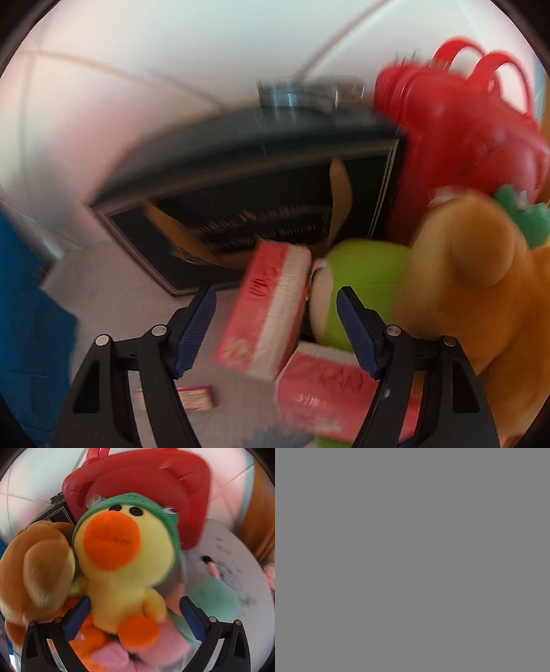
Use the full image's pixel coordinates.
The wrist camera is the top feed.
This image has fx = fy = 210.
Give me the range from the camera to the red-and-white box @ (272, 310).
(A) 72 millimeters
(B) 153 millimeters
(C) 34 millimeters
B
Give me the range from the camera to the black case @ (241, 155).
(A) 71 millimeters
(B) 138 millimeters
B
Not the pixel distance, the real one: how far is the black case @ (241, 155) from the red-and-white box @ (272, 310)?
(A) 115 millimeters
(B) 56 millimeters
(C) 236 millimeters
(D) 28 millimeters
A
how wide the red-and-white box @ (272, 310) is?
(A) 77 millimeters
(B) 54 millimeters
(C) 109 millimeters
B
